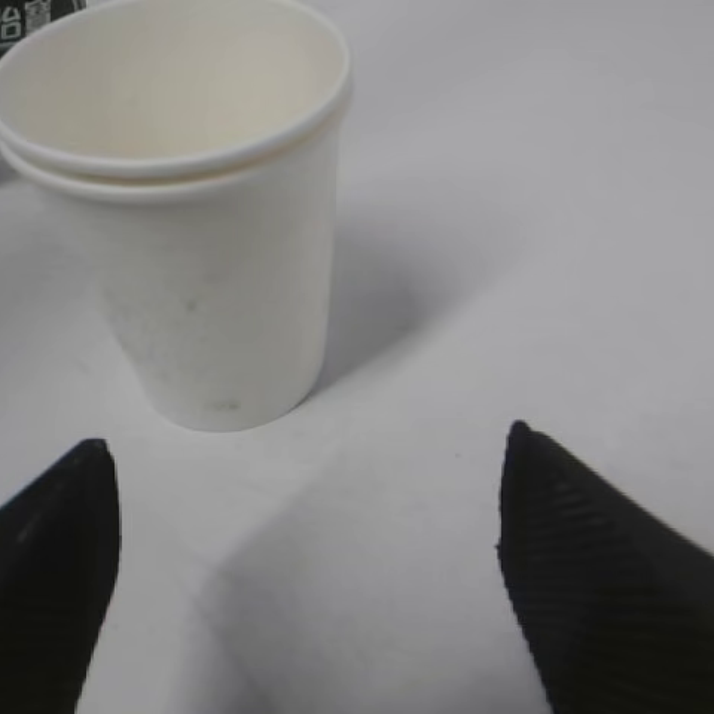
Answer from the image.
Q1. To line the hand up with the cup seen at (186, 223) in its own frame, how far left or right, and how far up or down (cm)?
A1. 2.1 to the left / 3.7 up

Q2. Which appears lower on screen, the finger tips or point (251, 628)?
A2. point (251, 628)

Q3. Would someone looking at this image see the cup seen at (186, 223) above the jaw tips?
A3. yes

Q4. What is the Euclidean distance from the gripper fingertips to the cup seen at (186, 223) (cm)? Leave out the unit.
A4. 5.0

